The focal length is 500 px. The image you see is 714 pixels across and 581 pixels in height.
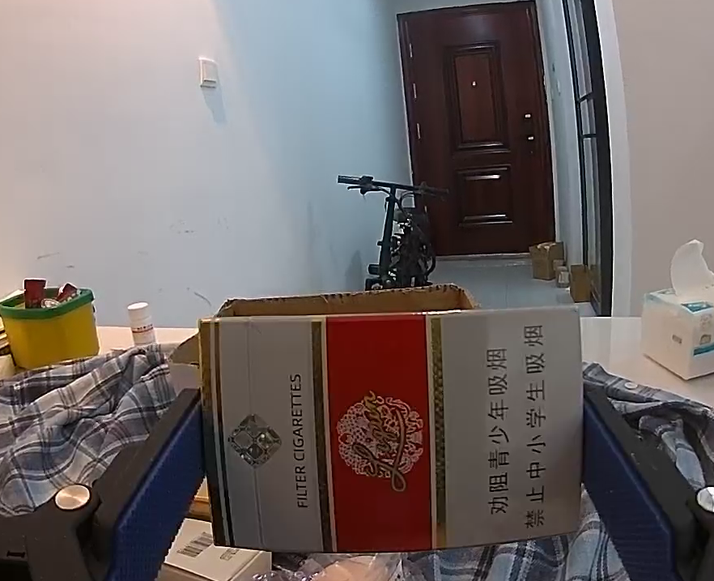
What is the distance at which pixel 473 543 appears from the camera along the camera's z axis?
98 millimetres

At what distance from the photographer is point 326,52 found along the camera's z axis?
2341 millimetres

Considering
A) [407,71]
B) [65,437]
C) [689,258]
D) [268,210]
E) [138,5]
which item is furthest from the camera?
[407,71]

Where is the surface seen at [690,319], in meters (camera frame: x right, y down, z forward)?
(0.285, 0.029, 0.359)

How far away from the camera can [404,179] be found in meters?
3.87

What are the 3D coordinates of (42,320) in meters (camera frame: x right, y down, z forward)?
(-0.383, 0.042, 0.519)

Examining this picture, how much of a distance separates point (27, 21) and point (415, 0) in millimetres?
3712

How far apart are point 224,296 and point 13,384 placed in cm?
110.7

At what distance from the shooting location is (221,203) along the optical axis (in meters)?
1.51

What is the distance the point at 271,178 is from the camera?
1.82 m

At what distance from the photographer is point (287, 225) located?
1961 mm

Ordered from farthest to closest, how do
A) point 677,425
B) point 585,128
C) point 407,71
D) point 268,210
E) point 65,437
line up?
point 407,71 > point 585,128 > point 268,210 > point 65,437 > point 677,425

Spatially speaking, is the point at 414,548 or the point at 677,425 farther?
the point at 677,425

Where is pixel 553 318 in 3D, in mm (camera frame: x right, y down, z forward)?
(43, 6, 102)

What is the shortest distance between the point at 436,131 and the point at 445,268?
1159mm

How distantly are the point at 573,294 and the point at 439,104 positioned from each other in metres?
2.00

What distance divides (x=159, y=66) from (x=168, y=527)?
1.37 metres

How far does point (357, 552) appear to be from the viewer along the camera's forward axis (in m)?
0.10

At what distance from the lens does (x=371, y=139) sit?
9.946ft

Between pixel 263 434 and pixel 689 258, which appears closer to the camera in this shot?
pixel 263 434

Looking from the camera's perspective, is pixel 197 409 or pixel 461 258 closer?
pixel 197 409

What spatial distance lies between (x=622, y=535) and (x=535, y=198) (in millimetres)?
4159

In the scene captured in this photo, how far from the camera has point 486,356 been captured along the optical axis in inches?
4.03
